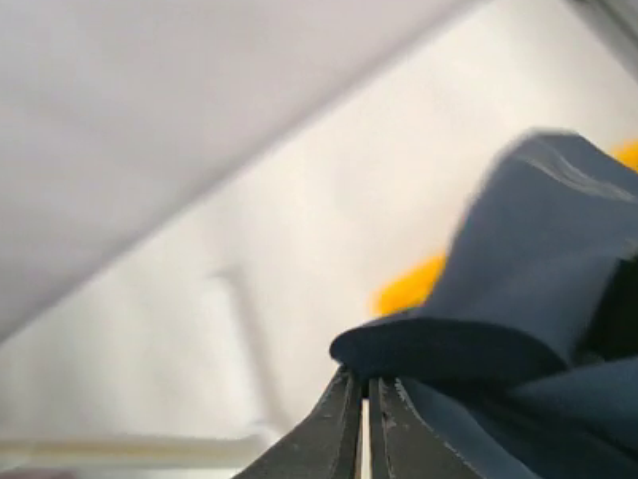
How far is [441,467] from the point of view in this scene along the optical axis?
8.1 cm

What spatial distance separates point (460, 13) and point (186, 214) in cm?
35.5

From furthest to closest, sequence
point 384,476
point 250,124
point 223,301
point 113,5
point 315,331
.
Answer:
point 250,124
point 223,301
point 315,331
point 113,5
point 384,476

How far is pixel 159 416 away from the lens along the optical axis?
62.9 cm

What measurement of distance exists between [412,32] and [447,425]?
56.4cm

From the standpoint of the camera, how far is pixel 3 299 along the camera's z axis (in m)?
0.744

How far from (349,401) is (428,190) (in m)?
0.480

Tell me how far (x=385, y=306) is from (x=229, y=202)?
0.256m

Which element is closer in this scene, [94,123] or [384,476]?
[384,476]

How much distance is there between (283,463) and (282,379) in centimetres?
50.2

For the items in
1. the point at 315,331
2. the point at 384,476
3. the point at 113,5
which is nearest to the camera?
the point at 384,476

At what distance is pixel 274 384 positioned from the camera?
0.579 meters

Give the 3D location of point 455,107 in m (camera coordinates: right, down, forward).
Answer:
(0.130, -0.125, 0.592)

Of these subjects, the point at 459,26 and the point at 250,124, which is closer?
the point at 459,26

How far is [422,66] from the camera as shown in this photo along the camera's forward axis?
62.6 centimetres

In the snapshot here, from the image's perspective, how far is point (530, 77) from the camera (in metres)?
0.566

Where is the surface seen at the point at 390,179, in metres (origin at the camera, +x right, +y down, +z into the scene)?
(0.069, -0.057, 0.598)

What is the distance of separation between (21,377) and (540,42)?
666 mm

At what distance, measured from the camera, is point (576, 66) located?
54.9 centimetres

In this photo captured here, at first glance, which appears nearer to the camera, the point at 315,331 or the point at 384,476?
the point at 384,476

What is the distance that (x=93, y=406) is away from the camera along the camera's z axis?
67.3 cm

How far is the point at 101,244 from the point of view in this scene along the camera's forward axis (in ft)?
2.391

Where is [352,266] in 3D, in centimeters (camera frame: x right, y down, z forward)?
(3.2, 2.6, 58.3)
